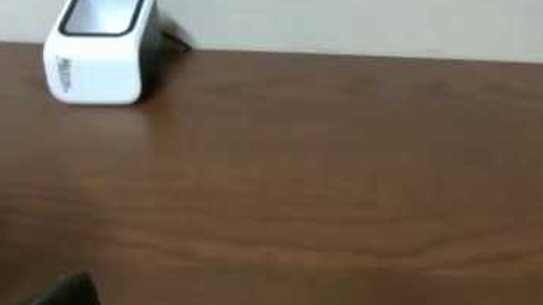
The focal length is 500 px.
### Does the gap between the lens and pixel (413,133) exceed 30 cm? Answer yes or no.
Yes

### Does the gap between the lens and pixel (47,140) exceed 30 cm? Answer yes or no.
Yes

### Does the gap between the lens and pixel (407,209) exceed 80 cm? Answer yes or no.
No

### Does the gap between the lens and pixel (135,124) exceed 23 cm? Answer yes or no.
Yes

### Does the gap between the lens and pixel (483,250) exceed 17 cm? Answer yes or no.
Yes

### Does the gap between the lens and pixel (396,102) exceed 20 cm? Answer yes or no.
Yes

